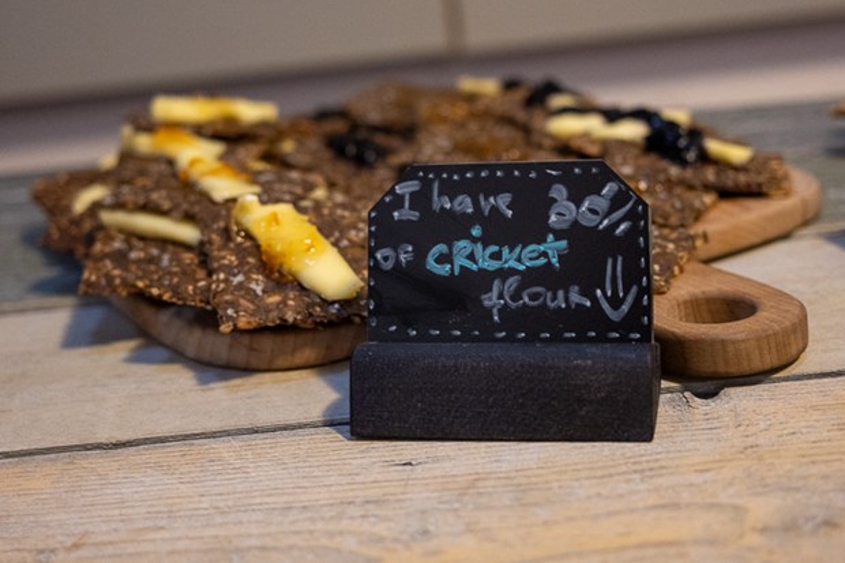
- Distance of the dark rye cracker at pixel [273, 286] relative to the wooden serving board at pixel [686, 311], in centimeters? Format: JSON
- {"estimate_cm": 12.6}
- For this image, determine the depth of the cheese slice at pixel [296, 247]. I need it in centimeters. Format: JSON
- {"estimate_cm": 54.2}
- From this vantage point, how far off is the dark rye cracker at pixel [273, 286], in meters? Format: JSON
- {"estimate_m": 0.537}
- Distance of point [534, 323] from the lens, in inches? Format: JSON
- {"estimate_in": 19.2}
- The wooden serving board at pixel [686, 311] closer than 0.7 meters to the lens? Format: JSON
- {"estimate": true}
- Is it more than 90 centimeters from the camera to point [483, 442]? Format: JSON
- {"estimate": false}
